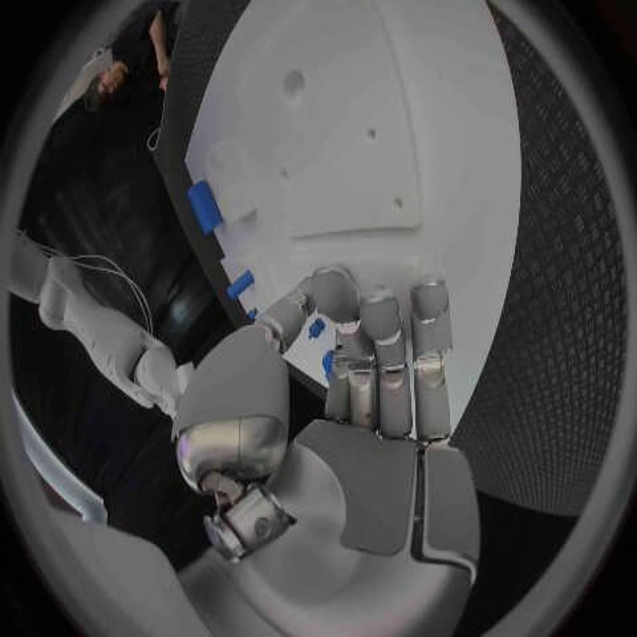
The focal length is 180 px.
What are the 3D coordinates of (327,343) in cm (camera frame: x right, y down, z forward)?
(0.7, 2.5, 23.0)

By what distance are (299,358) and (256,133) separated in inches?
11.53

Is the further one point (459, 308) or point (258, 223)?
point (258, 223)

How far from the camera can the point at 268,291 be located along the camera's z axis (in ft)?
0.771

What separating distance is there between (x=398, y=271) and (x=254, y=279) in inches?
7.51

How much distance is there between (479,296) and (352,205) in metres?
0.088

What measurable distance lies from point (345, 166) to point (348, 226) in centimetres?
3.0

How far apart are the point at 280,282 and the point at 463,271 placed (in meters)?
0.186

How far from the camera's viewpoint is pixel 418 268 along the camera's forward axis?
9.6 centimetres

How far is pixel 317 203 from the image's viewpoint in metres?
0.116

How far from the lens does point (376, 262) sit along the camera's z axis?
0.112 metres

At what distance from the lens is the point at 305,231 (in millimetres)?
136

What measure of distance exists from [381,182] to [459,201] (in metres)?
0.041

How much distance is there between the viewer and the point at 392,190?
0.081 metres

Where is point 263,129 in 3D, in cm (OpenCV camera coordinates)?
(-4.4, -11.5, 10.7)

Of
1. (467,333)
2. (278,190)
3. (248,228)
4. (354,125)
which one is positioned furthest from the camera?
(248,228)

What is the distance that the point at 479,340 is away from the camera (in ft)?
0.314

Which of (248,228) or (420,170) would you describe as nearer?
(420,170)

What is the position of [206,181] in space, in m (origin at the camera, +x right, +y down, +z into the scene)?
(-0.160, -0.152, 0.196)

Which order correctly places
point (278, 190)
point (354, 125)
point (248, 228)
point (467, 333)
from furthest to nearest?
point (248, 228), point (278, 190), point (467, 333), point (354, 125)

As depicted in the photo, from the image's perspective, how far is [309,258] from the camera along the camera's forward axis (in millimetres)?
155

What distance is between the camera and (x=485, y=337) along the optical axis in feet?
0.302

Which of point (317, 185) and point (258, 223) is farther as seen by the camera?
point (258, 223)
